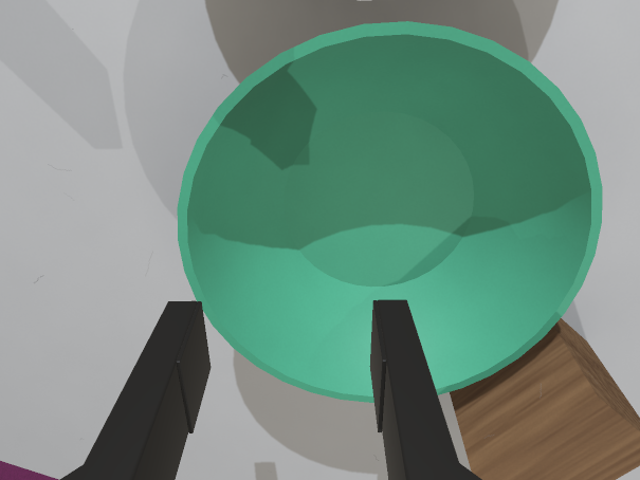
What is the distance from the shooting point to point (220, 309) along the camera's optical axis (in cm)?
17.3

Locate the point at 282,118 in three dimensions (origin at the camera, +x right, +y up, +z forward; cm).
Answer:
(-1.2, 3.8, 16.2)

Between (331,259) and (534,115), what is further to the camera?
(331,259)

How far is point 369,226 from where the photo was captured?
19.0 centimetres

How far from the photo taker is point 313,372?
0.614 ft

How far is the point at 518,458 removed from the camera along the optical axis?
0.168 metres

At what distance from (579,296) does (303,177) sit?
0.121 metres

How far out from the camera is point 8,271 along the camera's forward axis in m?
0.207

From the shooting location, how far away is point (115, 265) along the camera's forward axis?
0.672ft

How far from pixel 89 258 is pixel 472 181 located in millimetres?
148

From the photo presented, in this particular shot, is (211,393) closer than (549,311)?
No

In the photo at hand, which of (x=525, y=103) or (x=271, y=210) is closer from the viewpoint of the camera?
(x=525, y=103)

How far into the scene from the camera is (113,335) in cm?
22.1

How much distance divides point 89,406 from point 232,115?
0.555 feet

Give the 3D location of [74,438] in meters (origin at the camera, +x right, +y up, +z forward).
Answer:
(-0.119, -0.096, 0.250)

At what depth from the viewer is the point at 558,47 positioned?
16.4cm

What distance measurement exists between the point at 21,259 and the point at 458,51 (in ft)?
0.585
